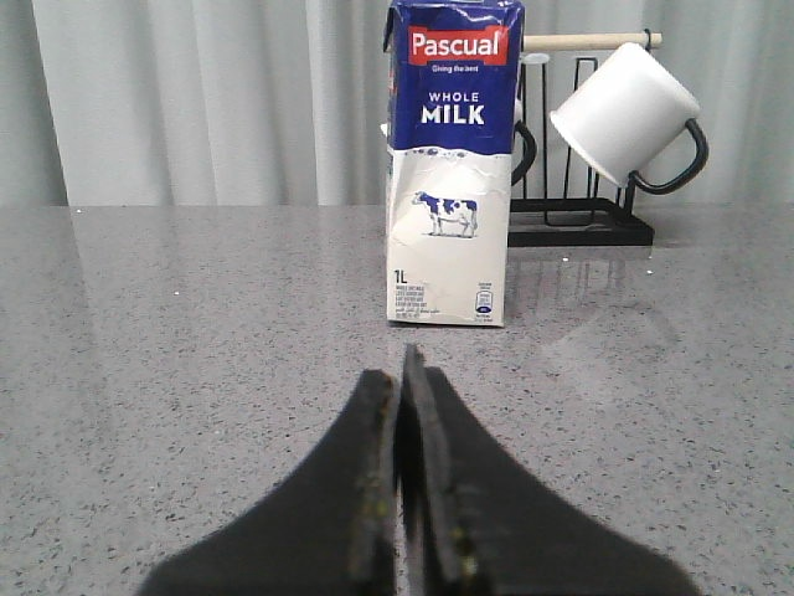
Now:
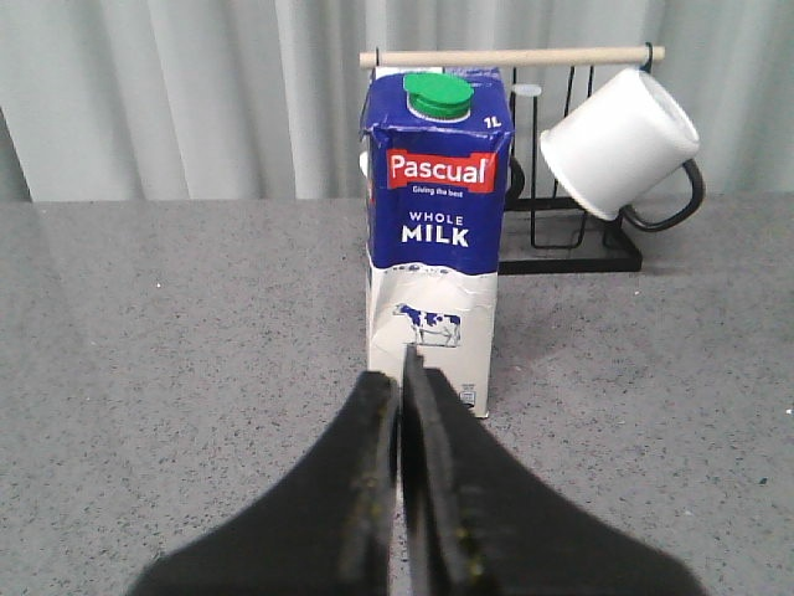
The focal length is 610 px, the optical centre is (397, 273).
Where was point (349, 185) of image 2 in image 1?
[367, 192]
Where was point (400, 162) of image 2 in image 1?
[420, 40]
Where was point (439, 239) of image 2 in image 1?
[456, 119]
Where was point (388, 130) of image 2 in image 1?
[411, 8]
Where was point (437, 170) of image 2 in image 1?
[454, 46]
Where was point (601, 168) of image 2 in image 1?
[608, 128]
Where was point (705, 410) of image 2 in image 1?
[726, 327]
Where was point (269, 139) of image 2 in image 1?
[295, 148]
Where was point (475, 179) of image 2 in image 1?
[490, 51]
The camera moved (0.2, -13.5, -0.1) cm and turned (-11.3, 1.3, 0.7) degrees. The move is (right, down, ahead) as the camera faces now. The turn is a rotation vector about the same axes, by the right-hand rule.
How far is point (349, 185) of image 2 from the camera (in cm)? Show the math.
Match in image 1: (367, 192)
Lens distortion: small
Corrected for the turn = (367, 192) rotated by (11.3, -1.3, -0.7) degrees = (350, 65)
Disparity in y = 65 - 185 = -120 px
Pixels from centre = 65 - 273 = -208 px
Depth = (focal length * move down - pixels from centre * move ahead) / disparity = (610 * (-13.5) - (-208) * (-0.1)) / (-120) = (-8235 - 20.8) / (-120) = -8255.8 / (-120) = 68.8 cm
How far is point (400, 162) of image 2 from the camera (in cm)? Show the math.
Match in image 1: (420, 40)
Lens distortion: small
Corrected for the turn = (420, 40) rotated by (11.3, -1.3, -0.7) degrees = (404, -111)
Disparity in y = -111 - 162 = -273 px
Pixels from centre = -111 - 273 = -384 px
Depth = (focal length * move down - pixels from centre * move ahead) / disparity = (610 * (-13.5) - (-384) * (-0.1)) / (-273) = (-8235 - 38.4) / (-273) = -8273.4 / (-273) = 30.3 cm
